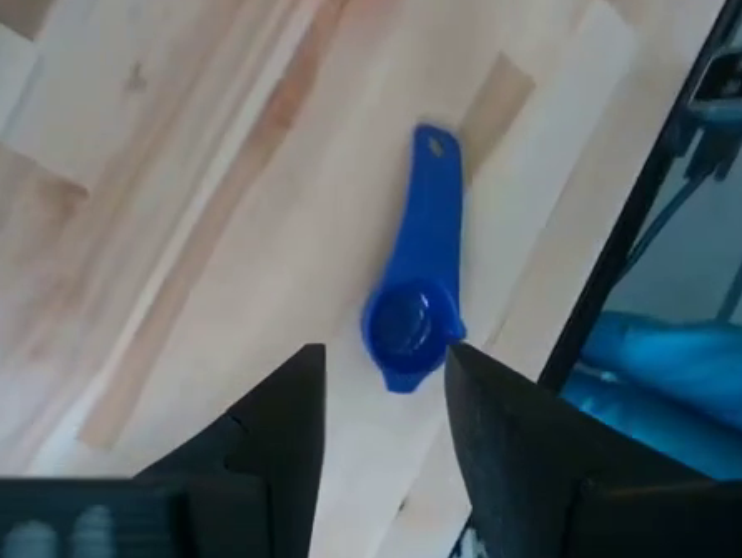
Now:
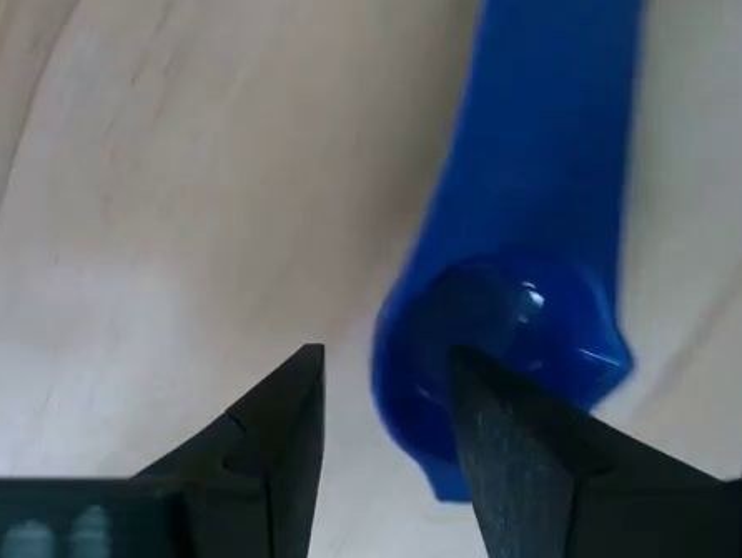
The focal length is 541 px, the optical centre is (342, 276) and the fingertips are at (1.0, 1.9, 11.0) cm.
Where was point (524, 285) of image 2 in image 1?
[421, 296]
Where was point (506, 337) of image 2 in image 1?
[417, 324]
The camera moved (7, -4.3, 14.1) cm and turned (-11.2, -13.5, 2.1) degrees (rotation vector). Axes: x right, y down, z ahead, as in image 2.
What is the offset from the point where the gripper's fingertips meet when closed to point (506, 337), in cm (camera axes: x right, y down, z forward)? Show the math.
In image 1: (417, 324)
Lens distortion: small
Corrected for the turn = (417, 324) rotated by (11.2, 13.5, -2.1) degrees = (555, 212)
Parallax in y = 212 − 337 = -125 px
Pixels from centre = 212 − 276 = -64 px
Depth = (focal length × move down − pixels from centre × move ahead) / parallax = (541 × (-4.3) − (-64) × 14.1) / (-125) = (-2326.3 − (-902.4)) / (-125) = -1423.9 / (-125) = 11.4 cm
Right of the camera = (x − centre x) × depth / focal length = (506 − 342) × 11.4 / 541 = 3.5 cm
Down from the camera = (y − centre y) × depth / focal length = (337 − 276) × 11.4 / 541 = 1.3 cm
From the fingertips = (right, down, depth) − fingertips = (3.5, 1.3, 11.4) − (1.0, 1.9, 11.0) = (2.5, -0.6, 0.4) cm
Is that point where the fingertips would close? maybe
